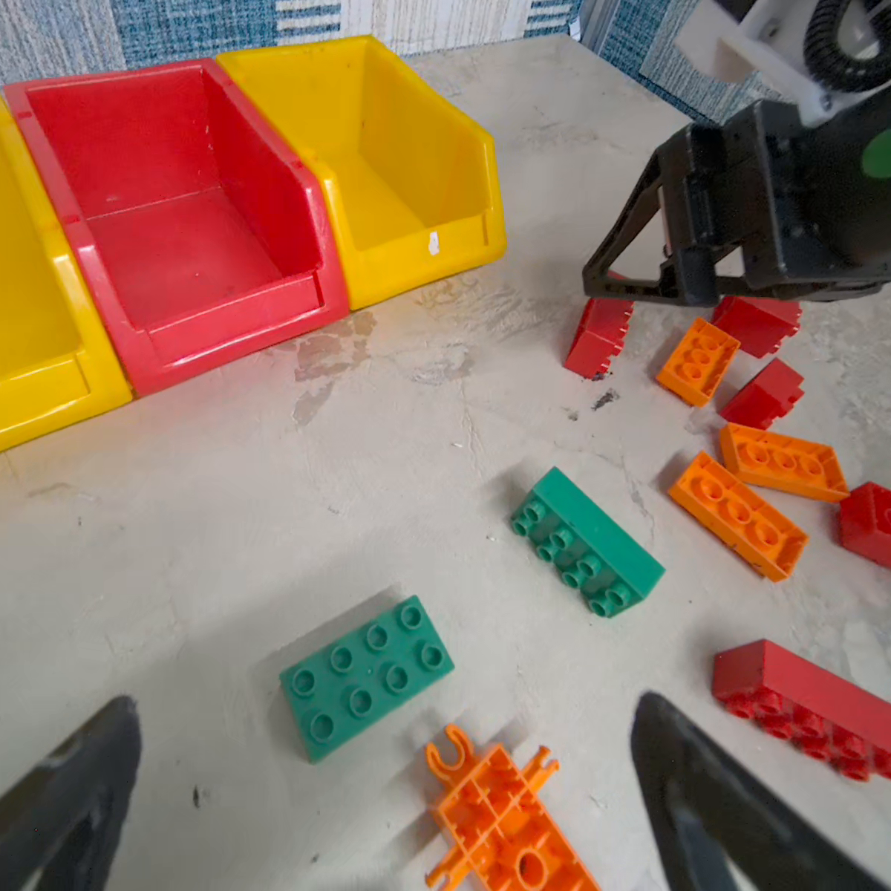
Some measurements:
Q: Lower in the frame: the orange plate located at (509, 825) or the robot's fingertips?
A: the orange plate located at (509, 825)
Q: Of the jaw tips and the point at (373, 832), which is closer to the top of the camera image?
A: the jaw tips
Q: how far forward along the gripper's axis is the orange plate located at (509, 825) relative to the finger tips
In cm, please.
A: 3.6
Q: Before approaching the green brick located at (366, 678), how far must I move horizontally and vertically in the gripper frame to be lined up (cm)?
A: left by 0.5, down by 8.1
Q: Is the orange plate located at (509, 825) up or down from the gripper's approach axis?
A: down
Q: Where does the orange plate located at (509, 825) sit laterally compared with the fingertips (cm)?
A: right by 4.5
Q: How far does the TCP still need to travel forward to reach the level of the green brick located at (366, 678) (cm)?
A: 7.2
